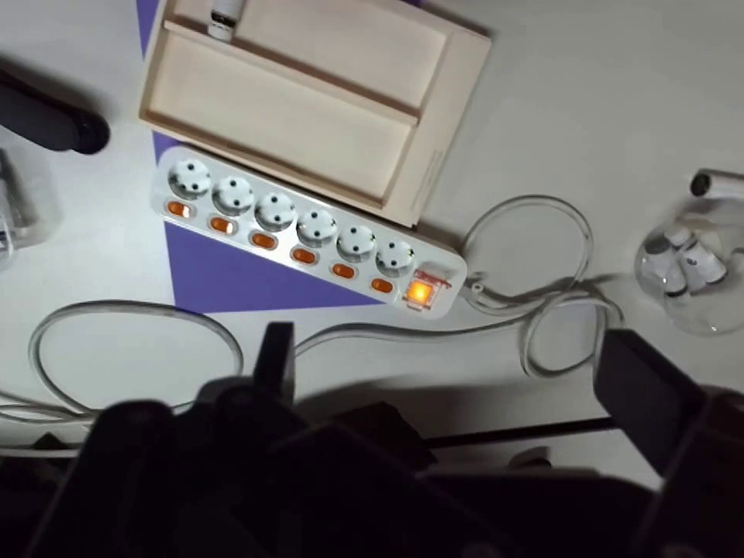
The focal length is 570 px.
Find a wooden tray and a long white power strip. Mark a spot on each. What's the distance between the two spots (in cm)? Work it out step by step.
Wooden tray: pixel (278, 117), depth ≈ 54.8 cm
Long white power strip: pixel (291, 235), depth ≈ 55.0 cm
Gap across the image ≈ 11.5 cm
Depth gap = 55.0 - 54.8 = 0.2 cm
Straight-line distance = √(gap across the image² + depth gap²) = √(11.5² + 0.2²) = 11.5 cm
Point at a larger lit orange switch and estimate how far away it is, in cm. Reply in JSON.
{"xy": [420, 292], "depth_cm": 57.4}
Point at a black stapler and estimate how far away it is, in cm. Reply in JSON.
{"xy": [27, 108], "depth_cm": 50.6}
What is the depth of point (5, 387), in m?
0.628
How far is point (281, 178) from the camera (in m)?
0.551
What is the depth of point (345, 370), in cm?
64.3
